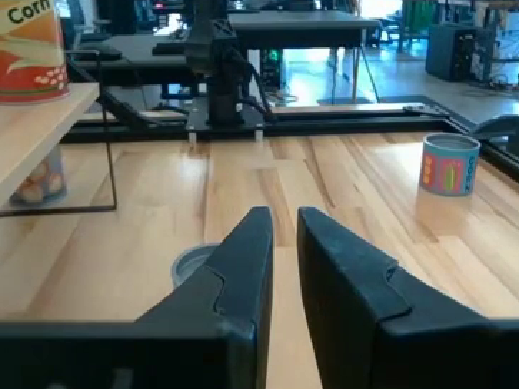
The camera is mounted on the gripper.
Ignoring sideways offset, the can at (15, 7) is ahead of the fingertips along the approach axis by 0.296 m.
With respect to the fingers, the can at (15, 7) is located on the left.
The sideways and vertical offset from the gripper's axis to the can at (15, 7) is 0.203 m to the left and 0.027 m up.
